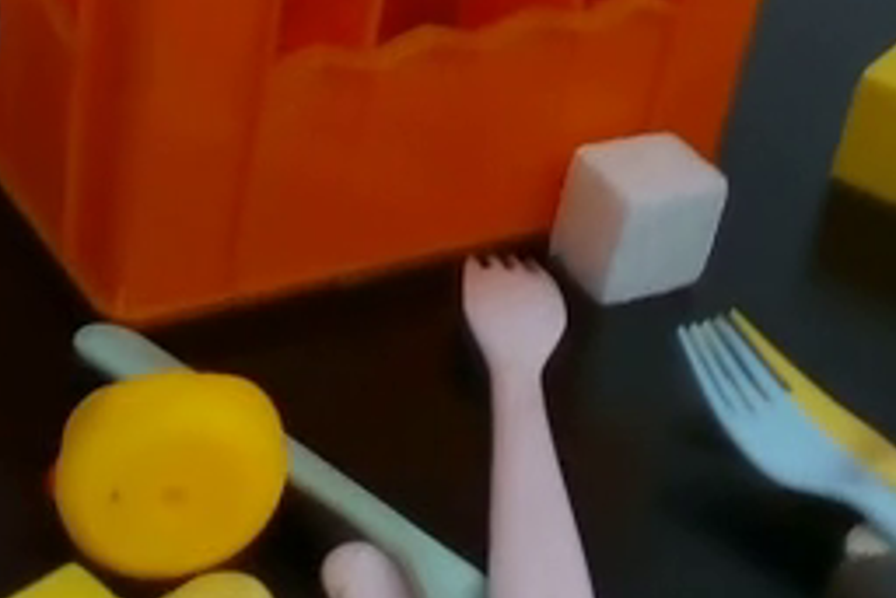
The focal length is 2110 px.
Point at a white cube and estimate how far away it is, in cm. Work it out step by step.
Location: (638, 215)
Endpoints: (615, 303), (661, 134)
Size in pixels = sqrt((661 - 615)^2 + (303 - 134)^2) = 175 px
True size: about 4.8 cm
Distance = focal length * true size / size in pixels = 2110 * 4.8 / 175 = 57.9 cm
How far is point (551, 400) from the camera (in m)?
0.529
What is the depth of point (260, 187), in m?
0.534
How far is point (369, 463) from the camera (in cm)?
50.3
